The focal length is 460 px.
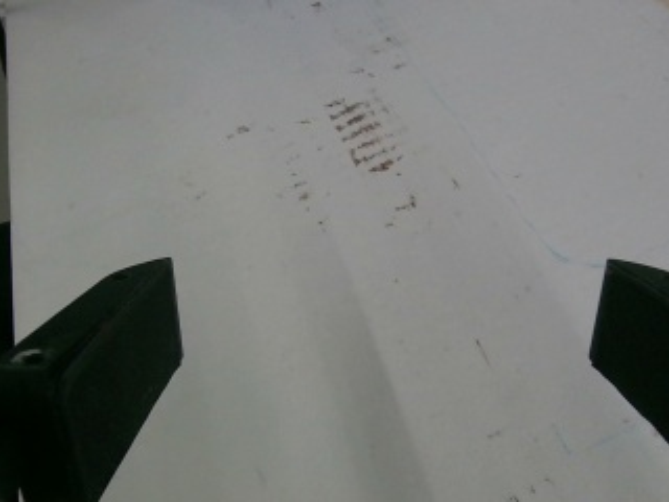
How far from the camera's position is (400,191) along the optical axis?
0.933ft

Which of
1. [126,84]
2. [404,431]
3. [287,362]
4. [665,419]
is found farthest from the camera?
[126,84]

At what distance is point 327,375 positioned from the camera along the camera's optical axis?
234 millimetres

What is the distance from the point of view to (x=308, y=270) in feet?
0.86

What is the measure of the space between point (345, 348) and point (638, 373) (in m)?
0.17

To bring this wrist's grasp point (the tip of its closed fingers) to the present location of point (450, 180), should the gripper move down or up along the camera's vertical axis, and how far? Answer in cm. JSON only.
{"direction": "up", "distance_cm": 5.0}

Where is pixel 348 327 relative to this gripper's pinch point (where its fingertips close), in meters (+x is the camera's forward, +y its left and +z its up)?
(0.133, 0.003, -0.035)

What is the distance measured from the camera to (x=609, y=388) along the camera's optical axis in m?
0.22

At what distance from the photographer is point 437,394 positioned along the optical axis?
22.5 centimetres

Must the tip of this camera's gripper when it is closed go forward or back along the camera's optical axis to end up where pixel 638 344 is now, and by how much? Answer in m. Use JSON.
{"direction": "back", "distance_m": 0.030}

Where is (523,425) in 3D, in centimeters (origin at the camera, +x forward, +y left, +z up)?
(21.5, -9.1, -8.4)

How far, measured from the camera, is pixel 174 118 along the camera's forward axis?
33.1 centimetres

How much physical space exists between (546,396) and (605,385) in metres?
0.03

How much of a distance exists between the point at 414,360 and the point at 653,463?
0.378 feet

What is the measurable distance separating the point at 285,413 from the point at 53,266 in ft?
0.56

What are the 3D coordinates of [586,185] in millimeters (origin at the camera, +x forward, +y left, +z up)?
(275, -155, 40)

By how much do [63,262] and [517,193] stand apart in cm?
28.1

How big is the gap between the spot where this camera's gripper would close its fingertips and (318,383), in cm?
13.7

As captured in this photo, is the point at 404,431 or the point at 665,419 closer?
the point at 665,419

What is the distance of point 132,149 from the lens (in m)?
0.32

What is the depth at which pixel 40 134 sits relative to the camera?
33.5 centimetres

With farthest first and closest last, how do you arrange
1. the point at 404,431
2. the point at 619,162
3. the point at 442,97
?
the point at 442,97 → the point at 619,162 → the point at 404,431

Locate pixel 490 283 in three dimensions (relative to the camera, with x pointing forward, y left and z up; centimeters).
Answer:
(25.0, -8.6, -1.8)

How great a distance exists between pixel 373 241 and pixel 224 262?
89 mm

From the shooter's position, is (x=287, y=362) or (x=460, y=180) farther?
(x=460, y=180)

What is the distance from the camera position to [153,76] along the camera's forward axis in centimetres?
35.4

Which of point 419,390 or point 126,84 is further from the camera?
point 126,84
